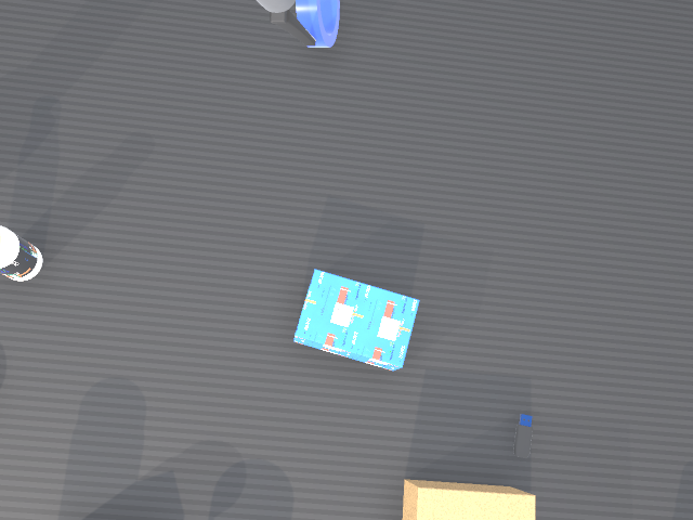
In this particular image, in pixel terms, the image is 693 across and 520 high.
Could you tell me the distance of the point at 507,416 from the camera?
2.300 feet

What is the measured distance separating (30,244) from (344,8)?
1.546ft

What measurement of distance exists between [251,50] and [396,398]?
1.485 feet

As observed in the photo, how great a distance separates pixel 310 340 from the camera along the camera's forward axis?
0.645 meters

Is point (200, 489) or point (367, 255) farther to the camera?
point (367, 255)

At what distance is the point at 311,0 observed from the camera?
678 mm

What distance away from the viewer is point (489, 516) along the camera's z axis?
1.979ft

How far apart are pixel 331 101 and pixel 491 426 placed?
424 mm

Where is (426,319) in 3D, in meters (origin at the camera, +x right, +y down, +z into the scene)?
(0.091, 0.067, 0.718)

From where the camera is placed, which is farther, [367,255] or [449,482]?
[367,255]

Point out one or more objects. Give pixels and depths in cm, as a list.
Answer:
- bottle [2,250]: 61.0 cm
- box [356,321]: 64.9 cm

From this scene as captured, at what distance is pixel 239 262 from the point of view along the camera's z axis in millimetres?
713

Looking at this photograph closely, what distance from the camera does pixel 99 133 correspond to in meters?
0.733

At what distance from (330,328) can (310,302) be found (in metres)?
0.034

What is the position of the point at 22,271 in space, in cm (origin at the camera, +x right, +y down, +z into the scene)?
(-34.0, 1.2, 65.9)

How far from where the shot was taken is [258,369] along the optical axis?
687 millimetres

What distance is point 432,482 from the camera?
661 millimetres
